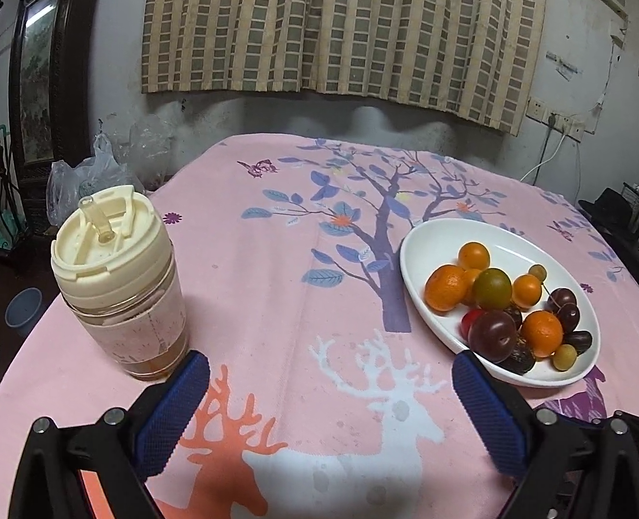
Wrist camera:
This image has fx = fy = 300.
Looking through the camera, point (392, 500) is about fourteen centimetres away.
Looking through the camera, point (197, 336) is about twenty-two centimetres away.
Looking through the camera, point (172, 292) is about seventeen centimetres away.
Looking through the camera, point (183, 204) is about thirty-seven centimetres away.
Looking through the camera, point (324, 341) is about twenty-four centimetres away.
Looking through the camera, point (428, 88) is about eighty-five centimetres away.
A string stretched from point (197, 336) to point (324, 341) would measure ten centimetres.
